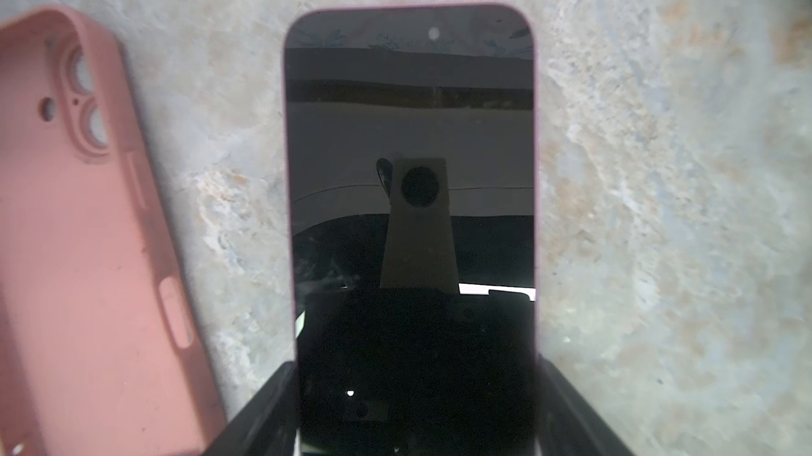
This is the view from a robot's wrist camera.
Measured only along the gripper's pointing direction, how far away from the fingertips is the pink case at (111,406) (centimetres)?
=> 0.8 cm
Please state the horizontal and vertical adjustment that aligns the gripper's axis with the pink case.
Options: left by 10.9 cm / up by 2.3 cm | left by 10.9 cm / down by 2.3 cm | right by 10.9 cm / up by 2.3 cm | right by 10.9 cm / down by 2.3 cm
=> left by 10.9 cm / down by 2.3 cm
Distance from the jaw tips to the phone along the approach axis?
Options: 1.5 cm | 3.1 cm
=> 3.1 cm
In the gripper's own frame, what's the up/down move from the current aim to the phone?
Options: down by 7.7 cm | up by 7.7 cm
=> up by 7.7 cm
